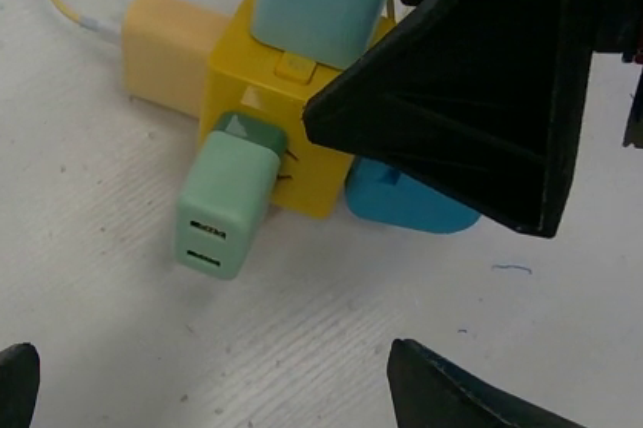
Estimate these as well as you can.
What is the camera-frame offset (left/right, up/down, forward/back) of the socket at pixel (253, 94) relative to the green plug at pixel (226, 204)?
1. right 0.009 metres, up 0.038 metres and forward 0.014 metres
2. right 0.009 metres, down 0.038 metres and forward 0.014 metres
1. right 0.009 metres, up 0.038 metres and forward 0.014 metres
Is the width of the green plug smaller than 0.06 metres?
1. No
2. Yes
2. Yes
